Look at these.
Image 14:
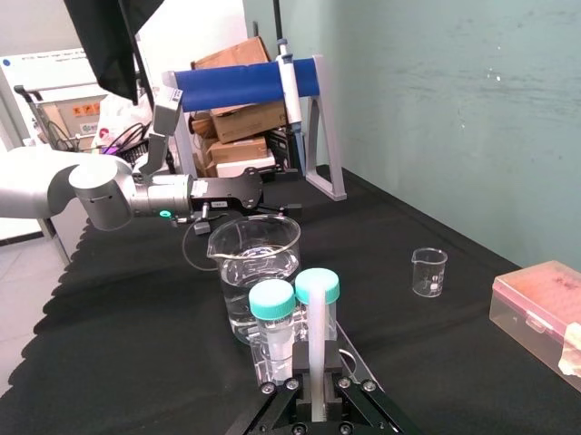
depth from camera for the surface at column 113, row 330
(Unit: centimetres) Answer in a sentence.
The estimated depth of the surface at column 113, row 330 from the camera is 42.9 cm.
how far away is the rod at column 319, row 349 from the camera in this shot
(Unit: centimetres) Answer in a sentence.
Along the camera's viewing axis, the rod at column 319, row 349 is 15.3 cm out.
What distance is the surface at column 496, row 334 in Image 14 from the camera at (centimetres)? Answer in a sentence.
The picture puts the surface at column 496, row 334 in Image 14 at a depth of 37.1 cm.
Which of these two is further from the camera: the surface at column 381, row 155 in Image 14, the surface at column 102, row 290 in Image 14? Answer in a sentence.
Of the surface at column 381, row 155 in Image 14 and the surface at column 102, row 290 in Image 14, the one with the larger depth is the surface at column 381, row 155 in Image 14.
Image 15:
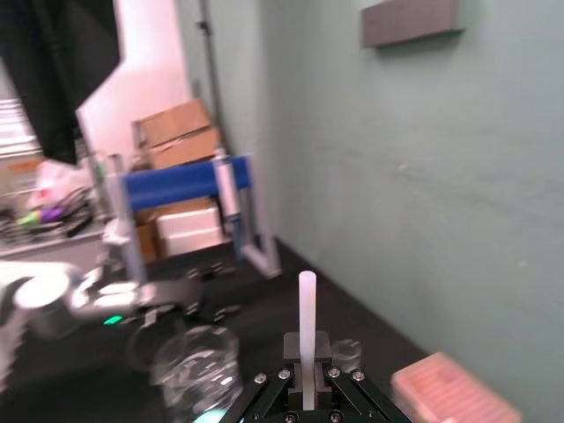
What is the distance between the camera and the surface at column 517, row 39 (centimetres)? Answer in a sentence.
Along the camera's viewing axis, the surface at column 517, row 39 is 58.2 cm out.
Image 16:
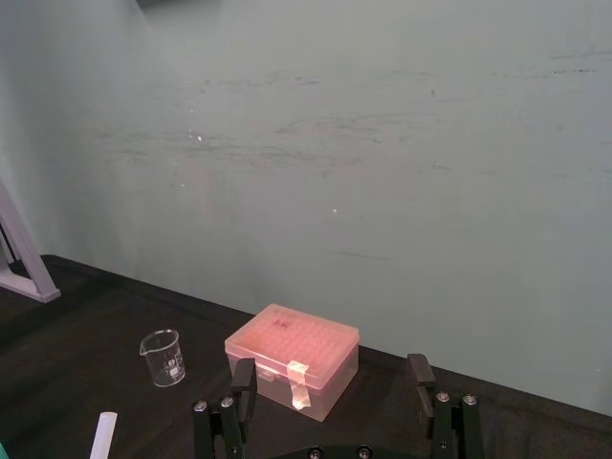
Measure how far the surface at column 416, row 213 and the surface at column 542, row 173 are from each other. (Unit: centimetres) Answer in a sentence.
The real-world distance between the surface at column 416, row 213 and the surface at column 542, row 173 is approximately 19.4 cm.
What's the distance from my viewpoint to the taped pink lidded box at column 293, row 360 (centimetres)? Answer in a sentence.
The camera is separated from the taped pink lidded box at column 293, row 360 by 35.4 cm.
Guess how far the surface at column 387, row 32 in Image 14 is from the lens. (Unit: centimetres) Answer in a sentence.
Along the camera's viewing axis, the surface at column 387, row 32 in Image 14 is 105.4 cm out.
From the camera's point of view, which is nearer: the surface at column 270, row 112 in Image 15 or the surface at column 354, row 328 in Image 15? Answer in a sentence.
Of the surface at column 270, row 112 in Image 15 and the surface at column 354, row 328 in Image 15, the one in front from the camera's view is the surface at column 354, row 328 in Image 15.
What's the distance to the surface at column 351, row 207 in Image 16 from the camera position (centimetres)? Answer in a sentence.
The distance between the lens and the surface at column 351, row 207 in Image 16 is 70.2 cm.
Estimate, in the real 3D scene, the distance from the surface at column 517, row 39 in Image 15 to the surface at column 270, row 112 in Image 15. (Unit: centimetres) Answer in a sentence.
The distance from the surface at column 517, row 39 in Image 15 to the surface at column 270, row 112 in Image 15 is 100.8 cm.
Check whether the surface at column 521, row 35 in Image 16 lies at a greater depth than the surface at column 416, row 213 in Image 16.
No.
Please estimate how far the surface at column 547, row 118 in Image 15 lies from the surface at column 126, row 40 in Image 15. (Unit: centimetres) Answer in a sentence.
The estimated distance from the surface at column 126, row 40 in Image 15 to the surface at column 547, row 118 in Image 15 is 259.8 cm.
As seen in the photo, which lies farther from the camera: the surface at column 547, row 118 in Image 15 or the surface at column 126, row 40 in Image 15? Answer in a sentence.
Between the surface at column 547, row 118 in Image 15 and the surface at column 126, row 40 in Image 15, the one lying at greater depth is the surface at column 126, row 40 in Image 15.
